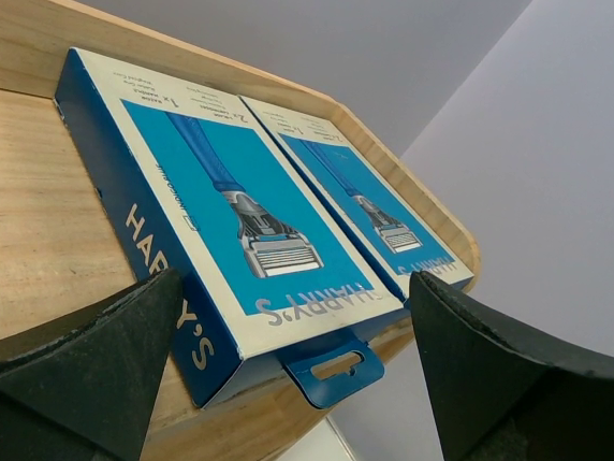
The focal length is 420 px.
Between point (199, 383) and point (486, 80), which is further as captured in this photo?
point (486, 80)

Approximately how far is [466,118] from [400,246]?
44.5 cm

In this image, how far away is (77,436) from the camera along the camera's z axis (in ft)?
0.275

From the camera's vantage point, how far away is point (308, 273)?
0.634 feet

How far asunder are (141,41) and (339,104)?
191 millimetres

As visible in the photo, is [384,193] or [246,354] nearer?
[246,354]

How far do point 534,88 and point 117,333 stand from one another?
2.089ft

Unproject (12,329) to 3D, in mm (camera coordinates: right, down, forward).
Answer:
(-94, 32, 134)

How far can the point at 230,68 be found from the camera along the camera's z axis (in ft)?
0.941

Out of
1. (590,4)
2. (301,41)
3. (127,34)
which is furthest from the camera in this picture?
(590,4)

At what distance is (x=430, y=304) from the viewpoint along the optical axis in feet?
0.415

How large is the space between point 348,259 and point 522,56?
1.728 feet

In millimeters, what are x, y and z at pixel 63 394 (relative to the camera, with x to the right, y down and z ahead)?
(-46, 31, 79)

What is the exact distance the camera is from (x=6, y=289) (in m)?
0.142

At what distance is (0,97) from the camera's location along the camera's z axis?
208mm

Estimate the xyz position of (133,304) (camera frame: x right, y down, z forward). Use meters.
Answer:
(-0.045, 0.019, 0.110)

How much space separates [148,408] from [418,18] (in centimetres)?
50.4

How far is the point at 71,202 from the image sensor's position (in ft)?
0.611

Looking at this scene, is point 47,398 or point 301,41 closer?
point 47,398

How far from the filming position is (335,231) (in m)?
0.237

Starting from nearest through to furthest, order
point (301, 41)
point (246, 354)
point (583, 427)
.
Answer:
point (583, 427) < point (246, 354) < point (301, 41)

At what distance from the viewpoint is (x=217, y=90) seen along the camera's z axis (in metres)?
0.284

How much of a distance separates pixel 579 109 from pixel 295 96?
421mm
